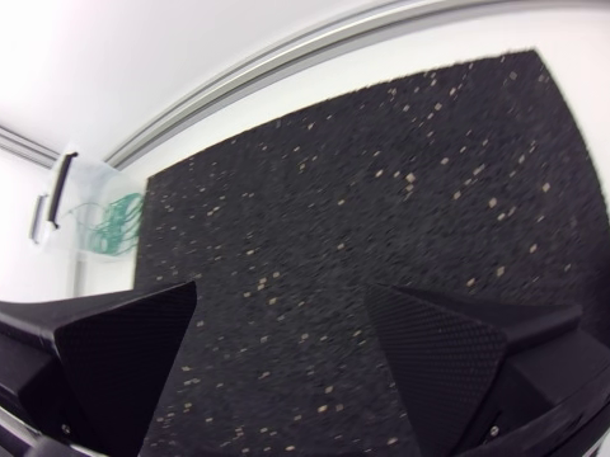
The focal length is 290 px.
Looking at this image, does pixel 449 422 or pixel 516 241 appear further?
pixel 516 241

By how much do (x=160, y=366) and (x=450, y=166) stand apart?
0.750 feet

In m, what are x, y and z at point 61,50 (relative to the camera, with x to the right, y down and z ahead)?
(-0.390, -0.287, 0.271)

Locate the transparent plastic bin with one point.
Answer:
[87, 191]

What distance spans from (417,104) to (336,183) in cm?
10.8

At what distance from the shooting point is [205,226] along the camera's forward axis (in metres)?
0.339

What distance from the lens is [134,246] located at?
1.436ft

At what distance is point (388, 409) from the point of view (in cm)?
18.5

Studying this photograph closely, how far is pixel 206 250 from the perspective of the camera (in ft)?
1.075

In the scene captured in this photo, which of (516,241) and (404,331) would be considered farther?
(516,241)

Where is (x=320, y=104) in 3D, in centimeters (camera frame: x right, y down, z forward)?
(1.9, -13.4, 29.3)

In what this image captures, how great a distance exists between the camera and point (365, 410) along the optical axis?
7.60 inches

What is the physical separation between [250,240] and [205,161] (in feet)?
0.503

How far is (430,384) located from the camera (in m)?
0.066

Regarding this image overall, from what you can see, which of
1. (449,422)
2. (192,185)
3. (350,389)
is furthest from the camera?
(192,185)

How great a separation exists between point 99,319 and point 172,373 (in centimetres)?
33.9

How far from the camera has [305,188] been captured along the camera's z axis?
10.87 inches

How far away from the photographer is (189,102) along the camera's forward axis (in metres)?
0.407
